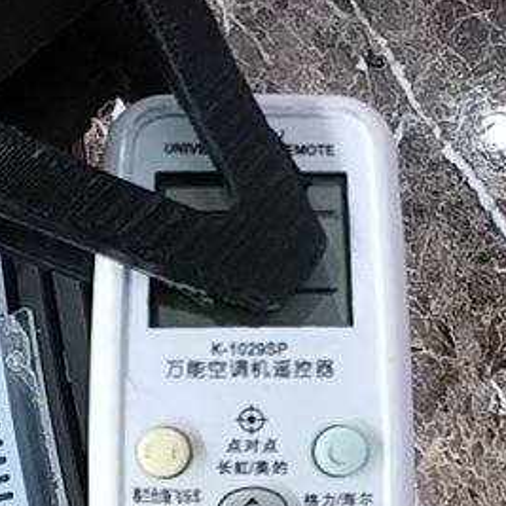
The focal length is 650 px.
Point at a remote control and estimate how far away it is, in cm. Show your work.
Position in the image: (253, 434)
Edges: (91, 407), (412, 407)
Size in pixels = 412 − 91 = 321 px
Real size ≈ 4.7 cm
Distance = focal length × real size / size in pixels = 650 × 4.7 / 321 = 9.5 cm
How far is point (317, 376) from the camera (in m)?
0.093
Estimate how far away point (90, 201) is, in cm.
8.9
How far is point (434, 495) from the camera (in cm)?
26.0
